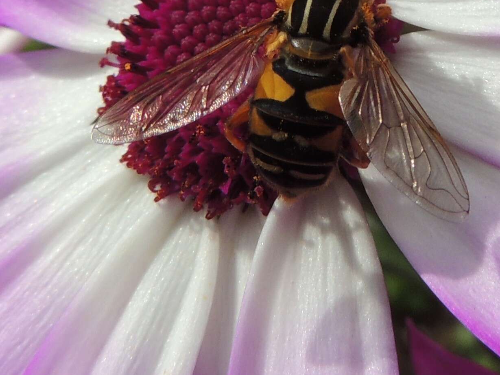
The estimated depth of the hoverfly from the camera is 6.0 centimeters.
